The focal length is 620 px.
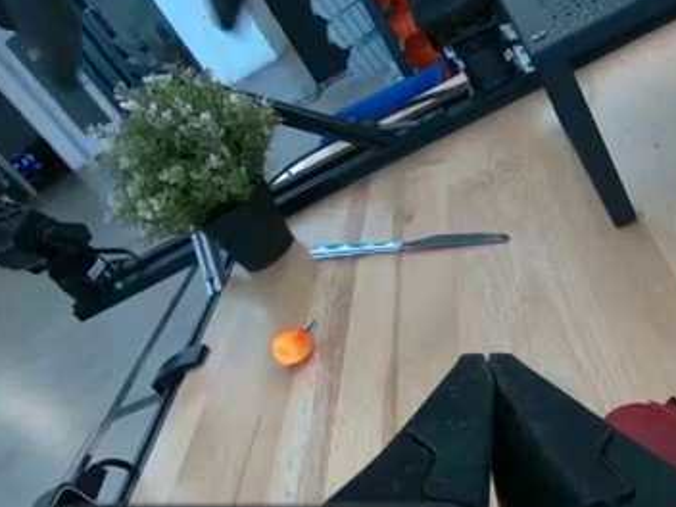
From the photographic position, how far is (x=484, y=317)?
1.337ft

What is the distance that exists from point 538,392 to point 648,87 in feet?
1.753

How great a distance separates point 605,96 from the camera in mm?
554

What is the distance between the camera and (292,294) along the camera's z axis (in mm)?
601

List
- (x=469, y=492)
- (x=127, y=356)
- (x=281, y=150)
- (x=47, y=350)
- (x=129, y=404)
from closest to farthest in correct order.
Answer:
1. (x=469, y=492)
2. (x=281, y=150)
3. (x=129, y=404)
4. (x=127, y=356)
5. (x=47, y=350)

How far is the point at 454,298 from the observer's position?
44.6cm

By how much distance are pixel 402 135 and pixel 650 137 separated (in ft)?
0.991

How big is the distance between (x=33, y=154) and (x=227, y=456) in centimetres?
538.3

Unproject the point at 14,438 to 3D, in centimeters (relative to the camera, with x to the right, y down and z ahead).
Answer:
(-142.8, 83.1, 294.9)

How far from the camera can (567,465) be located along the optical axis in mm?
62

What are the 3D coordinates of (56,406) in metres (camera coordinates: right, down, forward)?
(-1.258, 0.695, 2.976)

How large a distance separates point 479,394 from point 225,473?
1.291 feet

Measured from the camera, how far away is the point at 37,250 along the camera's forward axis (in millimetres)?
828

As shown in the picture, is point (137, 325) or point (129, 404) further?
point (137, 325)

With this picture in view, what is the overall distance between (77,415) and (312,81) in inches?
109.82

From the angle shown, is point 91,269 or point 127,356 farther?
point 127,356

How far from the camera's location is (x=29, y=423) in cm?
299.3

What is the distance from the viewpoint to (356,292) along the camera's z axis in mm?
535

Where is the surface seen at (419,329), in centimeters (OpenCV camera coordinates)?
(6.0, 5.4, 44.1)

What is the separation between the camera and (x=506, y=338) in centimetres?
38.1

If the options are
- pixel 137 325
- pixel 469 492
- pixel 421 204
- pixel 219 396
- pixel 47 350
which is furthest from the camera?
pixel 47 350

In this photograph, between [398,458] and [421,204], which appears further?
[421,204]

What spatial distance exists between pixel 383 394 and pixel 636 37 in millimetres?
479
